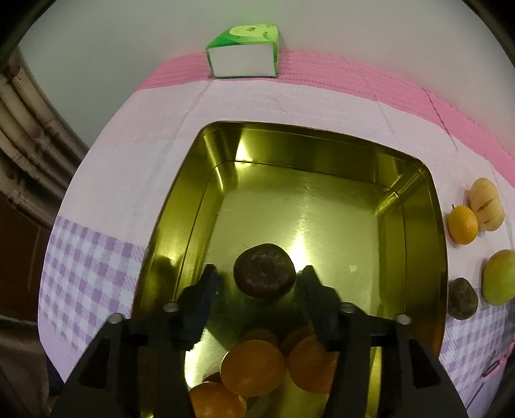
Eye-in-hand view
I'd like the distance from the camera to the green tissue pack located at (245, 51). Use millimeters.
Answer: 194mm
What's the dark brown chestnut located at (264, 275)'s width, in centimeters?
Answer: 3.5cm
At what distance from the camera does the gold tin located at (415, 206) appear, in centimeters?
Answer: 12.1cm
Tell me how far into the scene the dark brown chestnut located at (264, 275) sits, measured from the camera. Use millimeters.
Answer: 107mm
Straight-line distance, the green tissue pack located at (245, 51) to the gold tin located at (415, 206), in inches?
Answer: 10.5in
